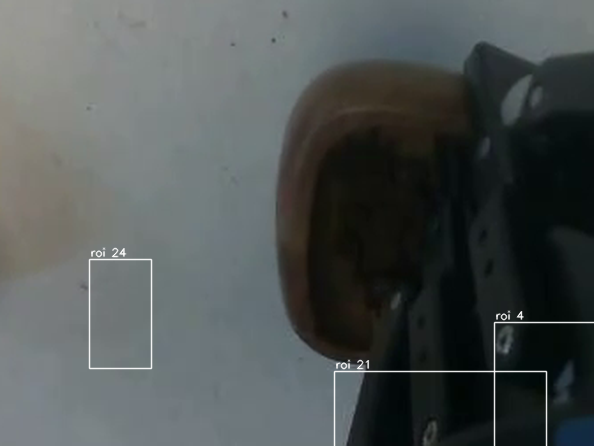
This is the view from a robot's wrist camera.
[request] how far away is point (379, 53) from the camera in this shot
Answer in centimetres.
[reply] 35.6 cm.
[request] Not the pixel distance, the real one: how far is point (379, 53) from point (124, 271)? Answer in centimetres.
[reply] 15.4 cm.
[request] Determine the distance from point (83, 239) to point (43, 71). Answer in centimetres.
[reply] 8.1 cm.
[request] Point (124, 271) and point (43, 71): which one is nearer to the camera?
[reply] Point (43, 71).
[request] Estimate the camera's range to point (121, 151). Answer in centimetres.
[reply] 40.2 cm.
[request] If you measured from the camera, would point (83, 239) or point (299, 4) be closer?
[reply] Point (299, 4).
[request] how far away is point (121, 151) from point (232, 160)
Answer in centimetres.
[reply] 4.1 cm.
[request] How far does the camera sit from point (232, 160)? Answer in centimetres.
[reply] 39.7 cm.
